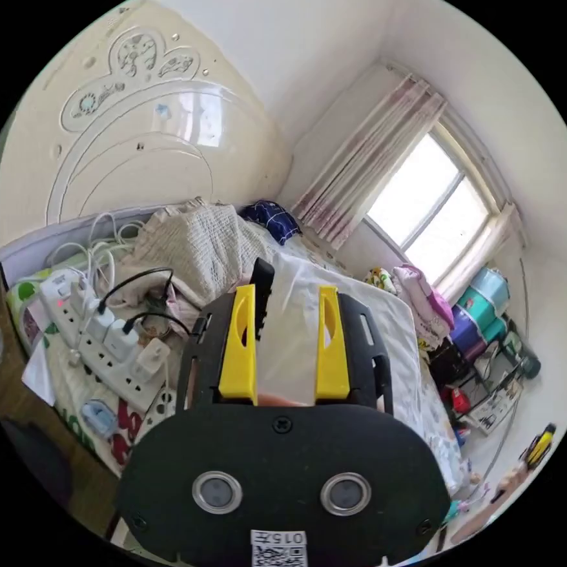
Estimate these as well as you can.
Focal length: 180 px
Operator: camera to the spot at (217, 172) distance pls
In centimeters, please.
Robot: ~70.3 centimeters
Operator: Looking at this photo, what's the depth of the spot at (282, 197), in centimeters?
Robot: ~177.9 centimeters
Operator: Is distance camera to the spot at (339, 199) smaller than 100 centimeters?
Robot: no
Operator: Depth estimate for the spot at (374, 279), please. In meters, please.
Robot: ~1.695 meters
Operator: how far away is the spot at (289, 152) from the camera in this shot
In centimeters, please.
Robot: ~137.5 centimeters
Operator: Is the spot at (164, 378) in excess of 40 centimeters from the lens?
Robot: no
